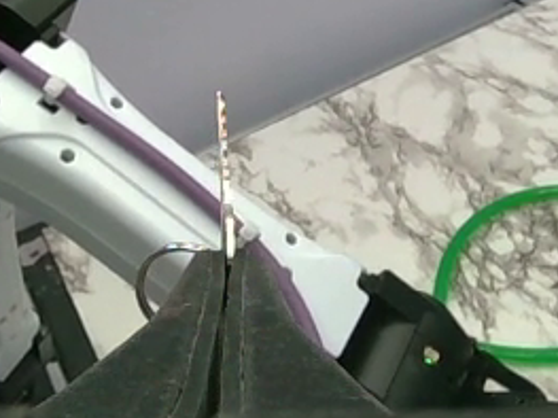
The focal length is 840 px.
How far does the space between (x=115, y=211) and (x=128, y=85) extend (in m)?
0.572

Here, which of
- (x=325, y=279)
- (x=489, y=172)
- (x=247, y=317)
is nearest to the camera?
(x=247, y=317)

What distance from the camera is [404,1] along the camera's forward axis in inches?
39.31

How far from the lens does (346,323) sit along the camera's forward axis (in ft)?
1.135

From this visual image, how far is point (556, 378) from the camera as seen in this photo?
64.9 cm

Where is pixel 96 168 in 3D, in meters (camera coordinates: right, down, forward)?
(-0.073, -0.016, 0.332)

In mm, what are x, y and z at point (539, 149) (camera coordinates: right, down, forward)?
(261, -60, 835)

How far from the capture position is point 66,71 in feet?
1.115

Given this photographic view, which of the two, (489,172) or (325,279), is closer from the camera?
(325,279)

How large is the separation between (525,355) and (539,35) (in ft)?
1.511

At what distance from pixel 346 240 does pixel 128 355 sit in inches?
27.49

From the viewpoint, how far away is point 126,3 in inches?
32.37

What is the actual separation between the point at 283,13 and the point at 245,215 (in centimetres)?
61.7

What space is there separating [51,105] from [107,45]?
527 mm

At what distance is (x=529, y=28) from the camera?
0.987m

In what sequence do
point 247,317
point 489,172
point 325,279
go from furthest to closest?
point 489,172 → point 325,279 → point 247,317

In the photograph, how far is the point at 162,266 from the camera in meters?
0.337

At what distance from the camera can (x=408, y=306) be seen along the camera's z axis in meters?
0.360

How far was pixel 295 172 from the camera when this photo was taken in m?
0.869

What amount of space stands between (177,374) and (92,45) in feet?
2.565

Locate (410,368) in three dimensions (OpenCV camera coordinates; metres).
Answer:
(0.054, 0.065, 0.347)

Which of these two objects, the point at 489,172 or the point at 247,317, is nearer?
the point at 247,317
